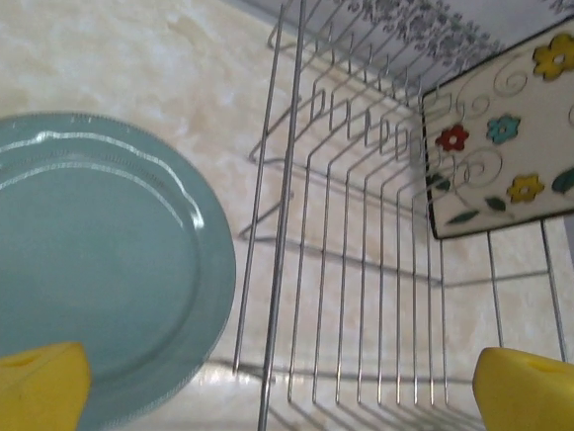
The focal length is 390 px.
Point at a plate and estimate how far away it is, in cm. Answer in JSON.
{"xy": [102, 244], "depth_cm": 28.8}
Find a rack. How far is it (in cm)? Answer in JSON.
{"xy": [382, 315], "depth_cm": 42.8}
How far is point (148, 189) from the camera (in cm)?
31.4
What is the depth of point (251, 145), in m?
0.392
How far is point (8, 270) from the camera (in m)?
0.253
